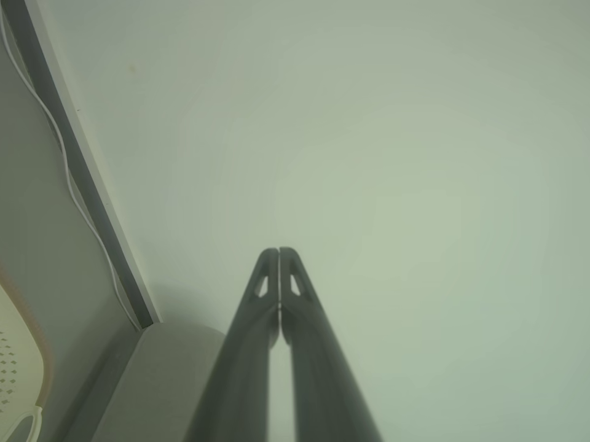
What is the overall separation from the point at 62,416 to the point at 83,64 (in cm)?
73.3

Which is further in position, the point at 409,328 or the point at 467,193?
the point at 409,328

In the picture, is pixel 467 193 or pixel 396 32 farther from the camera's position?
pixel 467 193

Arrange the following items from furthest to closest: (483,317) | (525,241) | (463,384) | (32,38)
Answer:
(463,384) > (483,317) > (525,241) > (32,38)

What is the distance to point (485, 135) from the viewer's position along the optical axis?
2.068 ft

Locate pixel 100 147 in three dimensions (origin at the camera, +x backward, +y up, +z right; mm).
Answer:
(-659, 166, -436)

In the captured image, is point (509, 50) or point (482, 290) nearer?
point (509, 50)

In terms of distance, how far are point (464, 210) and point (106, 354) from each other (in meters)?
0.967

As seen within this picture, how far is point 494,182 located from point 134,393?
2.969ft

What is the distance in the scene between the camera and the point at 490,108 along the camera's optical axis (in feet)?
1.982

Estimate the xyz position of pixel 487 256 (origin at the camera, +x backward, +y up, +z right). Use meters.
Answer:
(-0.771, -0.090, 0.494)

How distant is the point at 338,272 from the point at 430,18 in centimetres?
57.9

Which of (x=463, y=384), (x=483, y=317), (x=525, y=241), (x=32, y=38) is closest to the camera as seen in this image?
(x=32, y=38)

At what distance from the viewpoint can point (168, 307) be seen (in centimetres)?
90.1

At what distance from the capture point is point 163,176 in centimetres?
68.8

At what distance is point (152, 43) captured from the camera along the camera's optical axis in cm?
55.5

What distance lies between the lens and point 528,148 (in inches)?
25.21

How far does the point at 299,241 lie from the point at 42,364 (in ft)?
1.792

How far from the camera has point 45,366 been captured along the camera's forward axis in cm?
39.1

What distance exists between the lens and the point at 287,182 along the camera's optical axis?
68.8cm

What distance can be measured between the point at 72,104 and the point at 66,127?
0.055 meters

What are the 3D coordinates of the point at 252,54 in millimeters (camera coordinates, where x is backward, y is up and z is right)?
(-563, 309, -78)

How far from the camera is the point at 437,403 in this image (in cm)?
106.1
